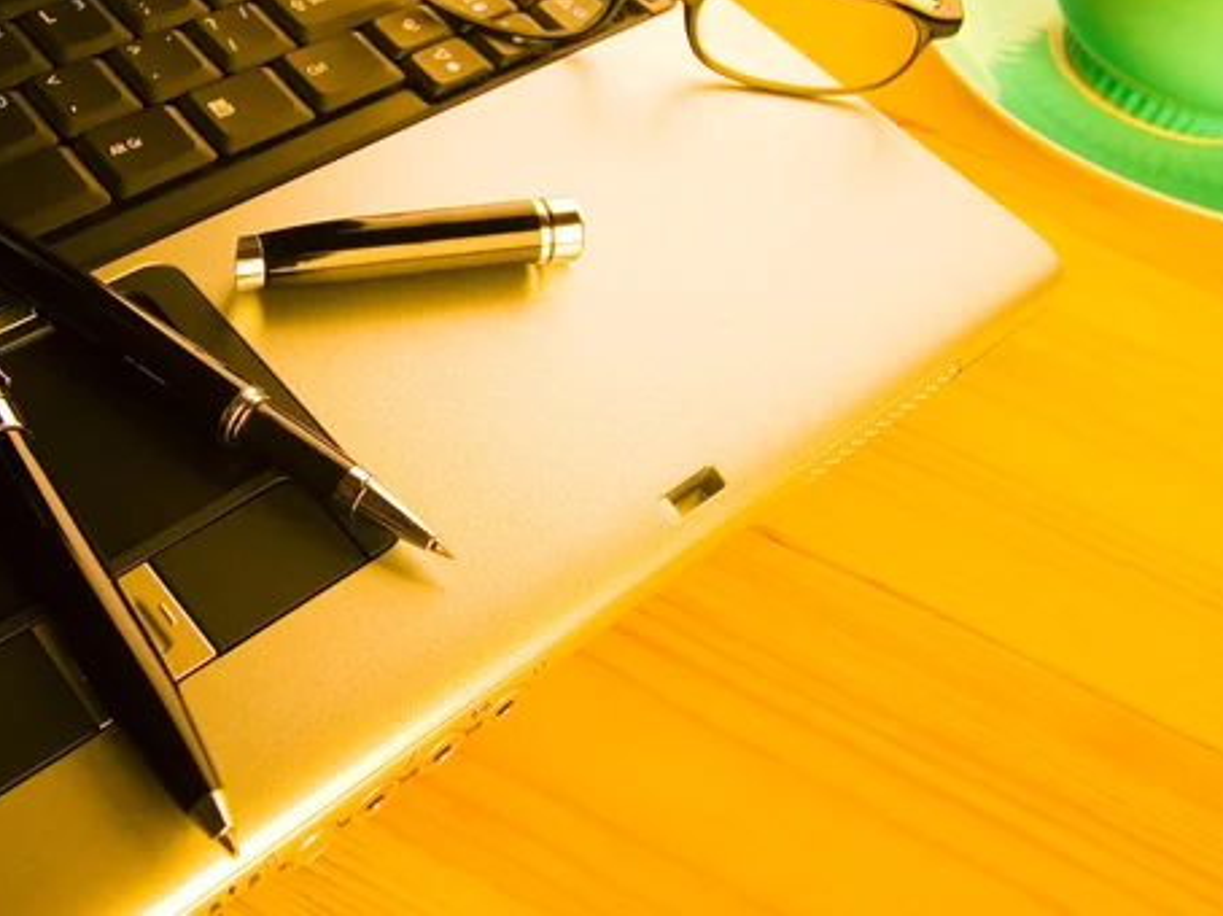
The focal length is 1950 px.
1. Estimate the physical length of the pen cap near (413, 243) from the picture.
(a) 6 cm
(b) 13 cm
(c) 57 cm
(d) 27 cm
a
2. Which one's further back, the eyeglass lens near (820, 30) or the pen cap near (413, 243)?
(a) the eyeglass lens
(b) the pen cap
a
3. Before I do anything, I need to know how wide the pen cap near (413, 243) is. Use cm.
1 cm
